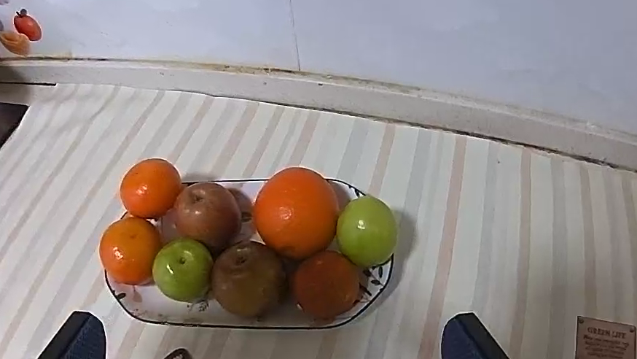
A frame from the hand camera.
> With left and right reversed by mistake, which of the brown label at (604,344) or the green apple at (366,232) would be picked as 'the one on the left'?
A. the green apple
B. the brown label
B.
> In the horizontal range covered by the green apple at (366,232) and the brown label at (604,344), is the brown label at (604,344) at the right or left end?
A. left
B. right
B.
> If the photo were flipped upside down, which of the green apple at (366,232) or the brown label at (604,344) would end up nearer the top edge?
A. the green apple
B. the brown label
B.
